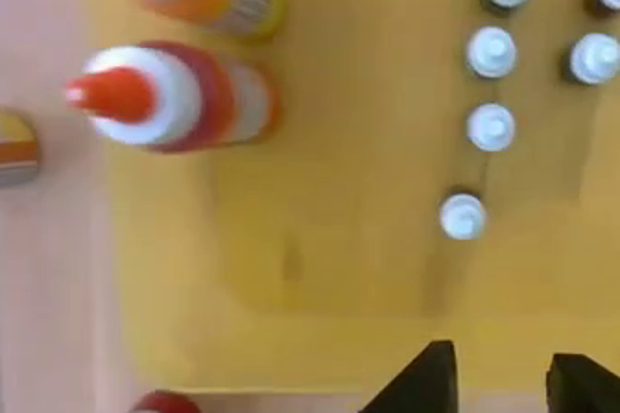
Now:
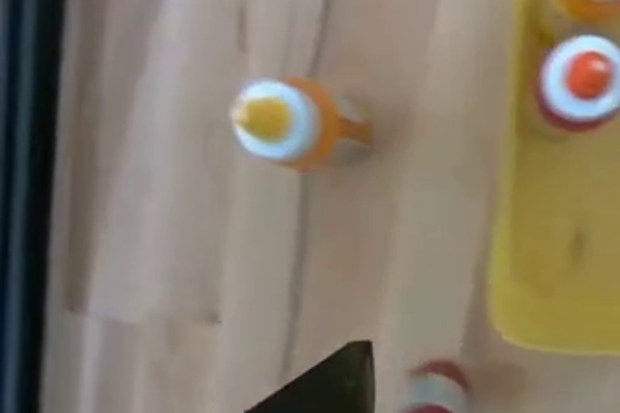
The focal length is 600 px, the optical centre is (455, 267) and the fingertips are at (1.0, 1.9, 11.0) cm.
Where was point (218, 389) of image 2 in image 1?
out of view
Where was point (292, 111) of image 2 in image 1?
out of view
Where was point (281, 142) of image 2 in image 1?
out of view
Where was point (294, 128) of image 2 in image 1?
out of view
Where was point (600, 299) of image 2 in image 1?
[328, 315]
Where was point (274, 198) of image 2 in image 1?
out of view
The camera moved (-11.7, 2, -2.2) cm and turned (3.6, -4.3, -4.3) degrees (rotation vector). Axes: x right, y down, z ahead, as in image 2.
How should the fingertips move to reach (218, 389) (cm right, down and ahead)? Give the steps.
Match in image 1: out of view, so can't triangulate
Depth ≈ 33.2 cm
Right of the camera = (x - centre x) · depth / focal length = (218 - 455) · 33.2 / 600 = -13.1 cm
Down from the camera = (y - centre y) · depth / focal length = (389 - 267) · 33.2 / 600 = 6.8 cm
Offset = (right, down, depth) - fingertips = (-13.1, 6.8, 33.2) - (1.0, 1.9, 11.0) = (-14.1, 4.9, 22.2) cm
Between the fingers? no
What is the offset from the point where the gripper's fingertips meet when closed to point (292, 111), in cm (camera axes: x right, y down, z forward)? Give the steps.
Match in image 1: out of view, so can't triangulate
Depth ≈ 20.6 cm
Right of the camera = (x - centre x) · depth / focal length = (292 - 455) · 20.6 / 600 = -5.6 cm
Down from the camera = (y - centre y) · depth / focal length = (111 - 267) · 20.6 / 600 = -5.4 cm
Offset = (right, down, depth) - fingertips = (-5.6, -5.4, 20.6) - (1.0, 1.9, 11.0) = (-6.6, -7.3, 9.6) cm
Between the fingers? no
